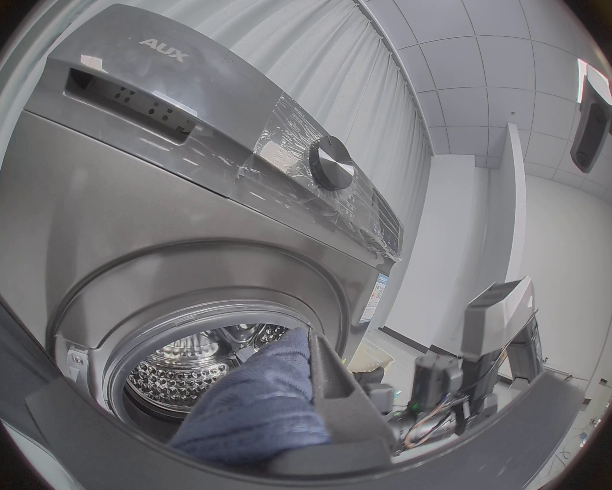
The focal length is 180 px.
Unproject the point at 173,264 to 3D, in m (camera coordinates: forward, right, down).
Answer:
(0.116, -0.104, 0.016)

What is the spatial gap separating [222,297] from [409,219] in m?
2.329

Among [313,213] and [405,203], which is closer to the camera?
[313,213]

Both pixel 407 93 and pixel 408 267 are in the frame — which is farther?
pixel 408 267

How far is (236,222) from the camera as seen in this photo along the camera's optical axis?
0.134 metres

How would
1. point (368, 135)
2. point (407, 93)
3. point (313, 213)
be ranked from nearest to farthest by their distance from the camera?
point (313, 213) → point (368, 135) → point (407, 93)

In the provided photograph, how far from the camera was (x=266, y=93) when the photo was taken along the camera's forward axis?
12.1 cm

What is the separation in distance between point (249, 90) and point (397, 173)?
1.813 m

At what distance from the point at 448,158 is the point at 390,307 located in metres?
2.557

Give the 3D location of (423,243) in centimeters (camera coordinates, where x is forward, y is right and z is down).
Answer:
(221.3, 167.9, -1.3)

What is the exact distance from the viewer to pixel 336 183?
16.8 cm

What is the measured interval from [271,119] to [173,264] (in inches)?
5.68

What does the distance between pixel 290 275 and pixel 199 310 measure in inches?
3.97

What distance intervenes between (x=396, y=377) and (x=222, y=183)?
170.1cm

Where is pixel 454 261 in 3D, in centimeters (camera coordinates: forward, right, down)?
(188.7, 195.6, 22.7)

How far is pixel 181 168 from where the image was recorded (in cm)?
9.7

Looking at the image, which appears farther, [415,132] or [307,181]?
[415,132]

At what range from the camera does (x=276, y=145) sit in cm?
13.2

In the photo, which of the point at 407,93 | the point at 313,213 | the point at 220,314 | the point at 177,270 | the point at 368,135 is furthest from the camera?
the point at 407,93

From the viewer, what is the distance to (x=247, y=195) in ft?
0.435

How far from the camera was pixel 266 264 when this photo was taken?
17.2 centimetres

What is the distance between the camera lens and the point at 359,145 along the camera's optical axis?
42.35 inches

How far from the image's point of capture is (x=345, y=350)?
32.8cm
